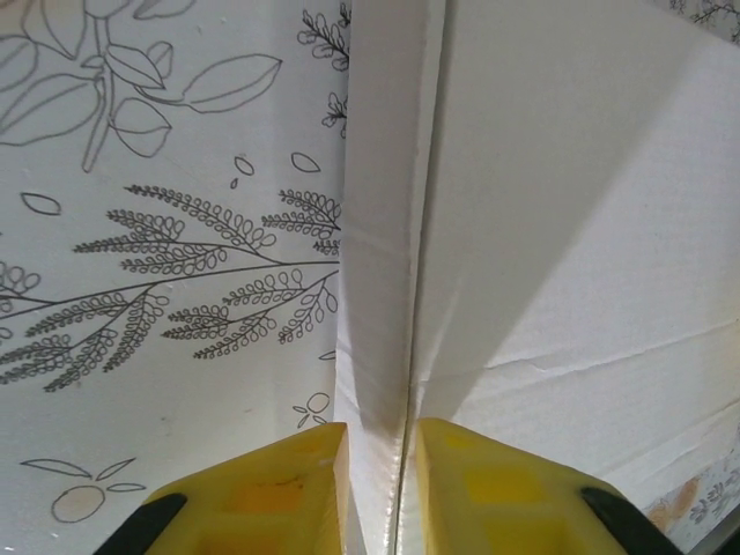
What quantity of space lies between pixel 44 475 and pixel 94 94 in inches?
2.74

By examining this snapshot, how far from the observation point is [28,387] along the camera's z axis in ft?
0.258

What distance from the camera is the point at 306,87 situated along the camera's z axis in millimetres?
93

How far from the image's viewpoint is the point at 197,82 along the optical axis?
82 millimetres

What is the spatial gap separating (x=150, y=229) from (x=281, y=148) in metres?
0.030

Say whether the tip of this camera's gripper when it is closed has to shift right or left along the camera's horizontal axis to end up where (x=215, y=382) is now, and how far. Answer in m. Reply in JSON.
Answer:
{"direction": "left", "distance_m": 0.036}

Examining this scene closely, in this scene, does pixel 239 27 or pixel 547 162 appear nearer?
pixel 239 27

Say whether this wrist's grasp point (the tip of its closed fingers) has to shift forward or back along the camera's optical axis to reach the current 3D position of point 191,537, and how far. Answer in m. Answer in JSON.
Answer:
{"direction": "back", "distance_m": 0.038}

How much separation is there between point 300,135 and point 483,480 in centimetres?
7.4

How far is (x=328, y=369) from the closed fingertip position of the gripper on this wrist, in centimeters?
2.5

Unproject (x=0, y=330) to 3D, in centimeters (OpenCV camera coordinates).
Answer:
(-6.3, 0.9, 7.5)

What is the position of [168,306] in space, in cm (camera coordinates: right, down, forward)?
(-4.0, 0.6, 8.8)

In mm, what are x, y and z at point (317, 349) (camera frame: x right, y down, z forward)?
(-14, 17, 109)

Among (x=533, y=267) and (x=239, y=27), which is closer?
(x=239, y=27)

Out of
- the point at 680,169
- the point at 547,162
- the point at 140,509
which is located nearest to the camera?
the point at 140,509

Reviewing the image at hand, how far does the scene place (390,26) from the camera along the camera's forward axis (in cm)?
9.4

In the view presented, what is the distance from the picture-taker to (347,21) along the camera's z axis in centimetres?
9.5

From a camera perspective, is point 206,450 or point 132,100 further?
point 206,450

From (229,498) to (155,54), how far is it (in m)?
0.074

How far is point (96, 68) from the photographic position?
0.074 metres

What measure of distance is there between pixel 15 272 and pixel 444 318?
0.088 metres

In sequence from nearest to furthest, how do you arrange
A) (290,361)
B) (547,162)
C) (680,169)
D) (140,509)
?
(140,509)
(290,361)
(547,162)
(680,169)

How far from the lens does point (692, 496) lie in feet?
0.923

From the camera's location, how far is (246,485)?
71 mm

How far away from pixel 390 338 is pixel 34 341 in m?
0.067

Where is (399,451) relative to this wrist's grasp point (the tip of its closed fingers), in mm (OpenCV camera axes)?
(4, 4, 6)

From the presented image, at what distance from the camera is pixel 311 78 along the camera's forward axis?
9.3cm
